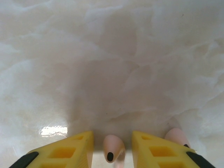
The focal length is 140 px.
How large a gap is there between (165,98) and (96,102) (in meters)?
0.044

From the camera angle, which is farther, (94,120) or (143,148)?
(94,120)

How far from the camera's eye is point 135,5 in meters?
0.076

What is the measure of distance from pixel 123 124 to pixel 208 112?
0.057 meters

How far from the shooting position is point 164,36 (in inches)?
3.13

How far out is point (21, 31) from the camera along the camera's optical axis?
3.08 inches

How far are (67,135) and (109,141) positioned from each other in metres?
0.030

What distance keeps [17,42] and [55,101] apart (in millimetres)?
41

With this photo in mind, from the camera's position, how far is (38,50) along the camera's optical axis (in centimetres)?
8.1

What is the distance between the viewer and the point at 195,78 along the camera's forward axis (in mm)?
85

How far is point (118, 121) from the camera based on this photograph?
9.1 cm

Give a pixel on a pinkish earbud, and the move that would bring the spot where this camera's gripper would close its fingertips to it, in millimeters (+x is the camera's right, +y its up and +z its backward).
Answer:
(112, 149), offset (0, -2, 13)

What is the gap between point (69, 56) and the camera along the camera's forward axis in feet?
0.268

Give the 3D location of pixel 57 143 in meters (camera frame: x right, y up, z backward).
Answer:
(-0.029, -0.031, -0.072)

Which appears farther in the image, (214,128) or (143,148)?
(214,128)

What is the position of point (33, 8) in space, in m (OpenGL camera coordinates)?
(-0.044, 0.043, -0.076)

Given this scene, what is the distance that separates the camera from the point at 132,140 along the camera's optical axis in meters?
0.091
